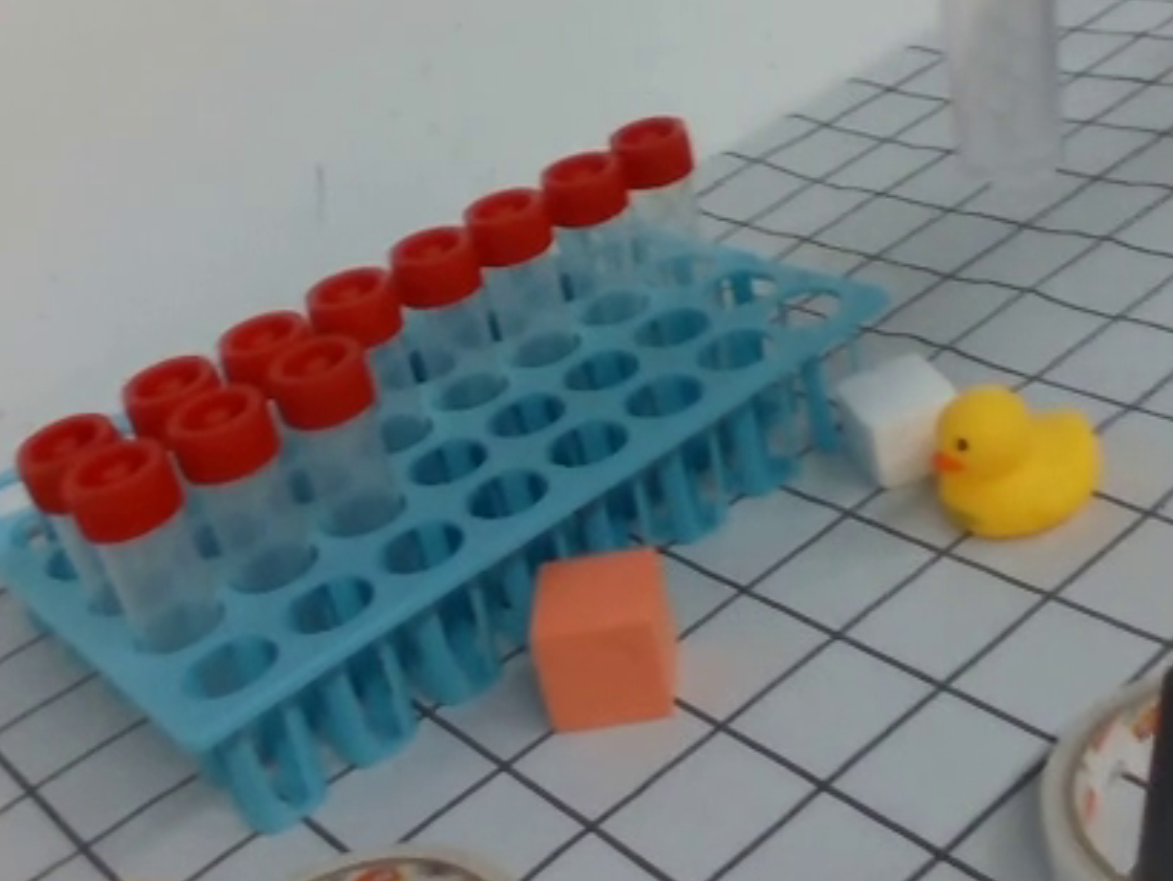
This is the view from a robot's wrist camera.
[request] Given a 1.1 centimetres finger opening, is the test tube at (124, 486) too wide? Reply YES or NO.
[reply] YES
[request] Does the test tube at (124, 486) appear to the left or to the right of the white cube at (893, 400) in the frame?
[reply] left
